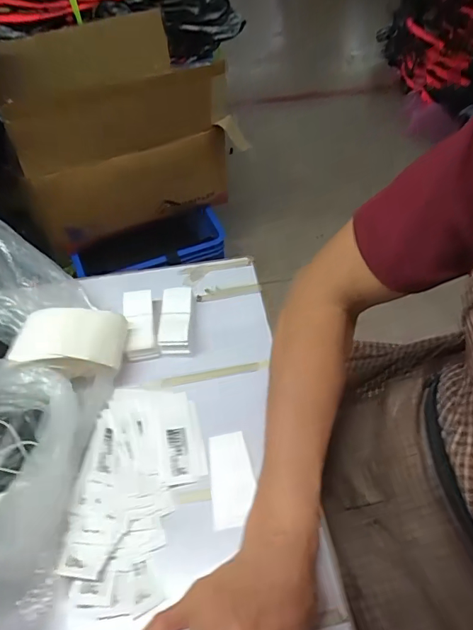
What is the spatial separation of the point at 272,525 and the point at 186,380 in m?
0.178

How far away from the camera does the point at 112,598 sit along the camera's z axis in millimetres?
341

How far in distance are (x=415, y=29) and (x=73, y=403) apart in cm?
261.9

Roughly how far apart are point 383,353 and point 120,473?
1.029 feet

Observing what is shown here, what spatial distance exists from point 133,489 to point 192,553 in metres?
0.071

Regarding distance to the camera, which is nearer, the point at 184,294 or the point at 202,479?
the point at 202,479

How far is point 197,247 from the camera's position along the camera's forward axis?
125.4 centimetres

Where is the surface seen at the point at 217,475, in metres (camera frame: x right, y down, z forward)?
(-0.018, 0.144, 0.404)

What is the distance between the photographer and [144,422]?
420 millimetres

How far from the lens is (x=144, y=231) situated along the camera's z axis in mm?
1255

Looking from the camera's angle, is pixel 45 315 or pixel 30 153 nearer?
pixel 45 315

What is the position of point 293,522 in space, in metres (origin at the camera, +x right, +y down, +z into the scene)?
(0.041, 0.150, 0.326)

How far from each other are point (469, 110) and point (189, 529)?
2.072 m

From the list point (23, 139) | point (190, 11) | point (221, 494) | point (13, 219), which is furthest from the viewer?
point (13, 219)

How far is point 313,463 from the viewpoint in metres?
0.346

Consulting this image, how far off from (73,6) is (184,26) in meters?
0.328

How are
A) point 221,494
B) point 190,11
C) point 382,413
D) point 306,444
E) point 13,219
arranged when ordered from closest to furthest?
1. point 306,444
2. point 221,494
3. point 382,413
4. point 190,11
5. point 13,219

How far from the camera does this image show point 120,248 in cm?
125.4

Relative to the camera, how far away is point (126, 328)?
466mm

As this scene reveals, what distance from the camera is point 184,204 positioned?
125.1 centimetres

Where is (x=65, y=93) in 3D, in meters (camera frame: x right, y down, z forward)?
(-0.336, -0.435, 0.884)

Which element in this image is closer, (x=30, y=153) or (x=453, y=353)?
(x=453, y=353)

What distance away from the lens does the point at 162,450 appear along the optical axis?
0.406m
